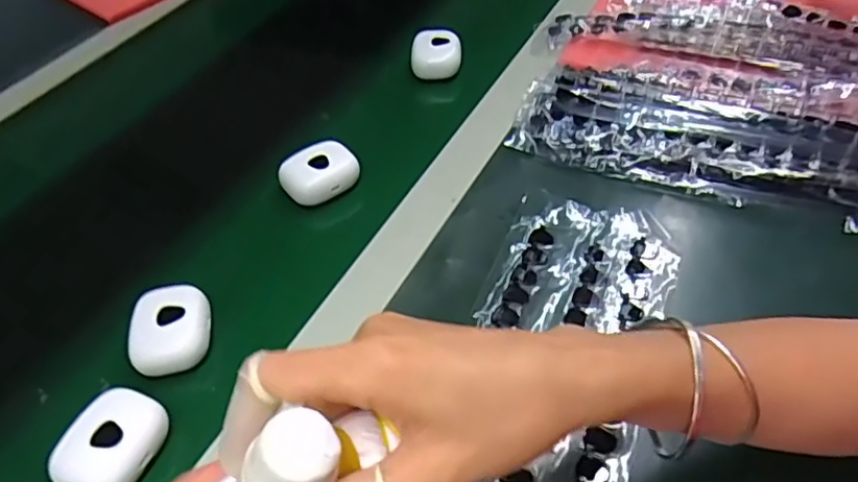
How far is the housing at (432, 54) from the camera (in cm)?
59.1
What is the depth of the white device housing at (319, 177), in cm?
48.8
